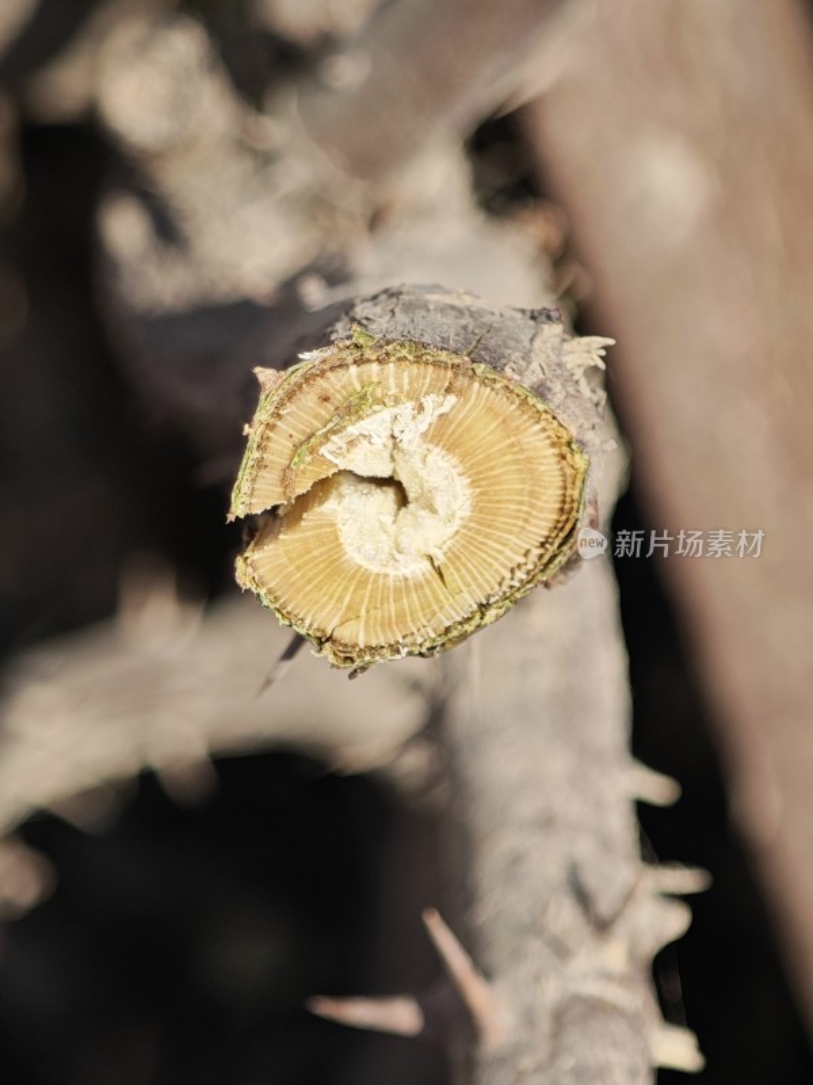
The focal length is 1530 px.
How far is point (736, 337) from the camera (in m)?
0.125
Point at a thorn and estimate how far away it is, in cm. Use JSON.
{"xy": [466, 979], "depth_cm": 10.0}
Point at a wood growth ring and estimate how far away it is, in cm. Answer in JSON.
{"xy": [401, 498], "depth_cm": 8.1}
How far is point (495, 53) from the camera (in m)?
0.118
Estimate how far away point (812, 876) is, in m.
0.135
